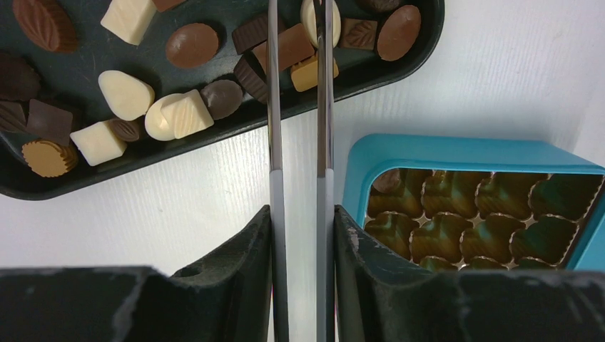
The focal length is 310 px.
Prompt: Relative to my fingertips, how far to the side is the chocolate at (x=399, y=30) (centimeters)? Leave out the unit. Positive means right.
Response: 6.3

Prompt: Is the black tray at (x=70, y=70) right of the gripper or left of it?
Response: left

Prompt: Determine if the end effector, advanced 17 centimetres along its pointing direction, would still be short of the chocolate at (x=399, y=30). True or false?
Response: false

